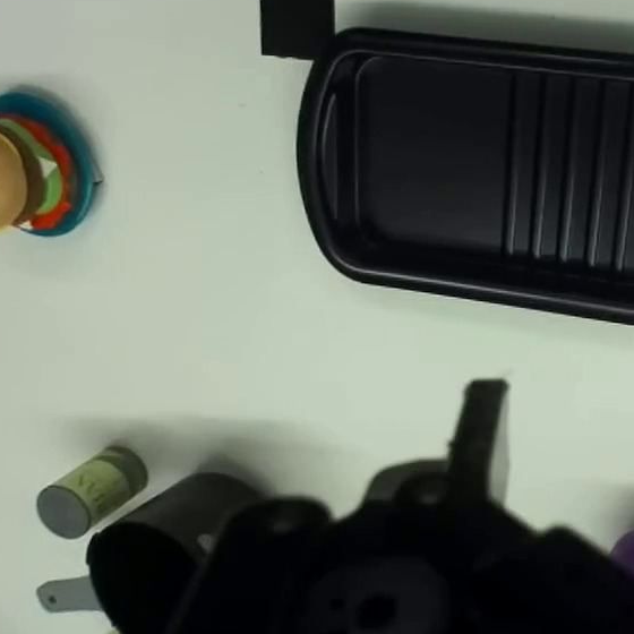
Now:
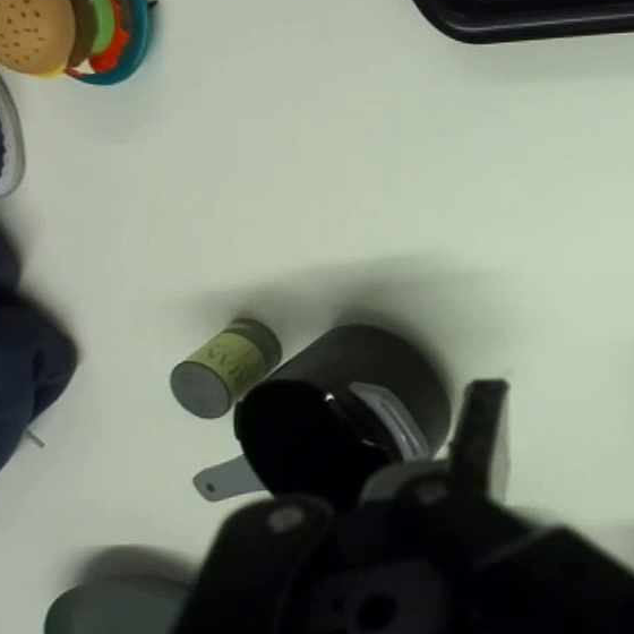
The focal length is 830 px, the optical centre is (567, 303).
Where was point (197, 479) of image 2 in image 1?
[41, 589]
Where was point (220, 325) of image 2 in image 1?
[95, 448]
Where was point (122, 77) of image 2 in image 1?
[57, 234]
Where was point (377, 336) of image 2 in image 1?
[234, 489]
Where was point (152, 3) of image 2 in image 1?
[97, 183]
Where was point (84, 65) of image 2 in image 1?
[26, 223]
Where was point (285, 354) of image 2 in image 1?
[150, 487]
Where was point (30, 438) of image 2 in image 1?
out of view
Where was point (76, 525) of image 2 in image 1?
out of view
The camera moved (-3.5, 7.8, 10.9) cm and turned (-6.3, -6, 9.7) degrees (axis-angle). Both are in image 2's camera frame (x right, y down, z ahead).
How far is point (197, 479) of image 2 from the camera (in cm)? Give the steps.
In image 1: (41, 589)
Lens distortion: small
Corrected for the turn = (41, 589) rotated by (6.3, 6, -9.7) degrees = (213, 548)
Shift in y = 548 - 479 = 69 px
Pixels from centre = 548 - 303 = 245 px
Depth = (focal length * move down - pixels from centre * move ahead) / shift = (830 * 7.8 - 245 * 10.9) / 69 = (6474 - 2670.5) / 69 = 3803.5 / 69 = 55.1 cm
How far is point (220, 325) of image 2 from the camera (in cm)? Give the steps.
In image 1: (95, 448)
Lens distortion: small
Corrected for the turn = (95, 448) rotated by (6.3, 6, -9.7) degrees = (232, 416)
Shift in y = 416 - 325 = 91 px
Pixels from centre = 416 - 303 = 113 px
Depth = (focal length * move down - pixels from centre * move ahead) / shift = (830 * 7.8 - 113 * 10.9) / 91 = (6474 - 1231.7) / 91 = 5242.3 / 91 = 57.6 cm
